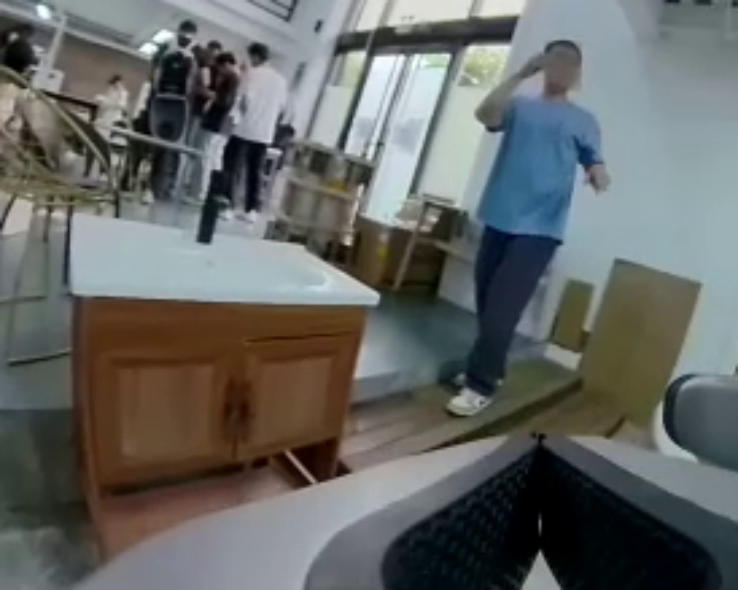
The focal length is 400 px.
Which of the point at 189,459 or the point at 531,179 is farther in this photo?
the point at 531,179

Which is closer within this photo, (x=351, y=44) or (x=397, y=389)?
(x=397, y=389)

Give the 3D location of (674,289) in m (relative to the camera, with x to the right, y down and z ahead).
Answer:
(1.757, 0.020, 1.933)

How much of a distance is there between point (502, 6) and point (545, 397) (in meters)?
3.58

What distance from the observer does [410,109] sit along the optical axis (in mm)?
4131

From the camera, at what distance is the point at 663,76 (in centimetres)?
190.1

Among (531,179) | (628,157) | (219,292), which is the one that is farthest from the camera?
(628,157)

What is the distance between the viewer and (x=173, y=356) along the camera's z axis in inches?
29.40

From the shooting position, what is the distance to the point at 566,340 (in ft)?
8.07

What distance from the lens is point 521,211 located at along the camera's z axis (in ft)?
5.03

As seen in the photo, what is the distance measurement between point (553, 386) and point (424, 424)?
3.095 feet

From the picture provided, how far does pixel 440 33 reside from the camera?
3.74 metres

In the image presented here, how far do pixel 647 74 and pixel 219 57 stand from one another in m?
3.88

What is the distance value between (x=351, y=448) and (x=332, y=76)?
5258mm

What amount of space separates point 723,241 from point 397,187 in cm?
315.4

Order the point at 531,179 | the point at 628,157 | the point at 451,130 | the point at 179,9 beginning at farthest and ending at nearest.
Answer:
the point at 179,9, the point at 451,130, the point at 628,157, the point at 531,179

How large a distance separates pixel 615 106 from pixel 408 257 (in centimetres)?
182.8

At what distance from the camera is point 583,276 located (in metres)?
2.40

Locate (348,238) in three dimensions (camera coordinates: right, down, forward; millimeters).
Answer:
(-162, -429, 3232)

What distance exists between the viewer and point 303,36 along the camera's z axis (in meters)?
5.51

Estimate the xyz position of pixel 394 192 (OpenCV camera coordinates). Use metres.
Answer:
(0.233, -1.055, 4.229)

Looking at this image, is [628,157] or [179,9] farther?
[179,9]

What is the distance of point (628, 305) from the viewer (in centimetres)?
215.6
